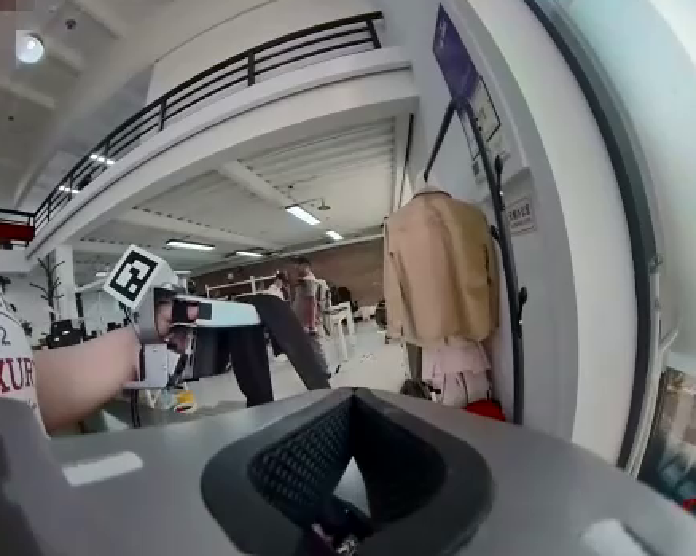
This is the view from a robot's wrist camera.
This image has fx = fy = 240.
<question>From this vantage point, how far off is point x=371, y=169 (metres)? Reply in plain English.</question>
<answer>It's about 3.44 meters away.</answer>
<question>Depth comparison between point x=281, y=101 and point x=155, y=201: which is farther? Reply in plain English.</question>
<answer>Point x=155, y=201 sits farther back.</answer>
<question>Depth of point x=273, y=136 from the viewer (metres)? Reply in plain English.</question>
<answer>The depth is 1.85 meters.</answer>
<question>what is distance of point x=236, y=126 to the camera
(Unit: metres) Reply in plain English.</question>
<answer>The camera is 1.83 meters from point x=236, y=126.</answer>
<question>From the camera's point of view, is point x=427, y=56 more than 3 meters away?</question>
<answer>No</answer>
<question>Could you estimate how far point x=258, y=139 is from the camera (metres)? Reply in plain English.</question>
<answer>That's 1.85 meters.</answer>
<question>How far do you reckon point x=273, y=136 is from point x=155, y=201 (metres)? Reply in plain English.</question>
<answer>approx 2.56 meters</answer>
